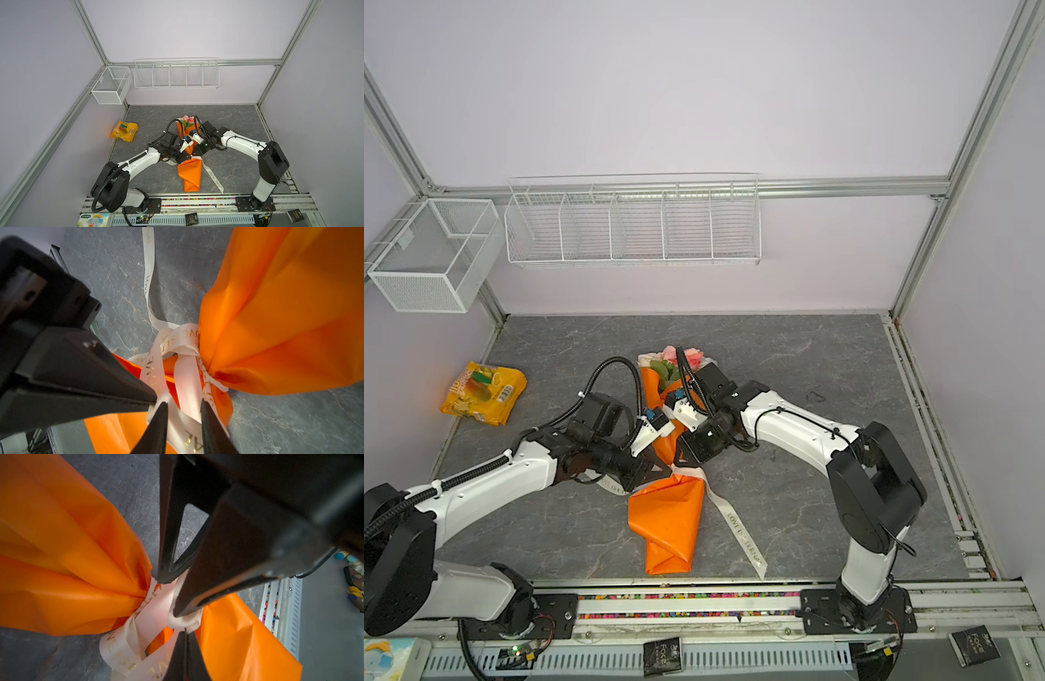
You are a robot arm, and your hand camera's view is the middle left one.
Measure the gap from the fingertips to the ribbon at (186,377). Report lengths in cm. Approximately 3.2 centimetres.
